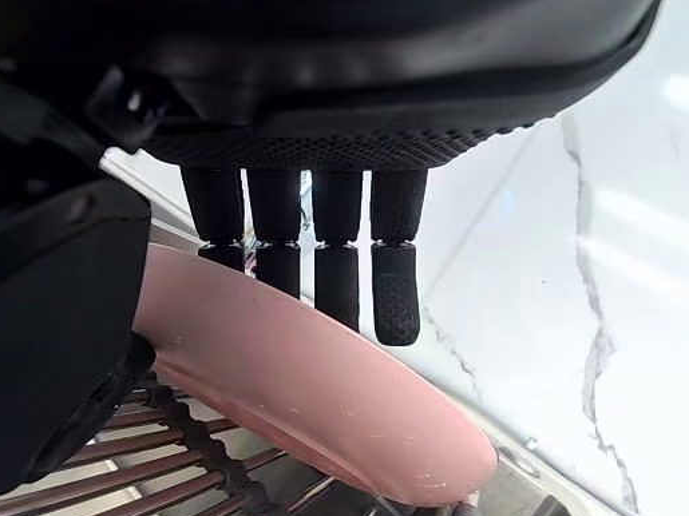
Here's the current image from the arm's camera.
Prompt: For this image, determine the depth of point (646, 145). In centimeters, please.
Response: Approximately 42.8 centimeters

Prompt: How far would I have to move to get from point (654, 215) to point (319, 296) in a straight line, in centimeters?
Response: Approximately 42.3 centimeters

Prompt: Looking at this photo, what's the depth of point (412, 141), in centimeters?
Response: Approximately 7.4 centimeters

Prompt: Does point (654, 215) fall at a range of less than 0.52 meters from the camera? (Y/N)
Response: Y

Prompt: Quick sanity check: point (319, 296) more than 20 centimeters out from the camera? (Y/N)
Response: N

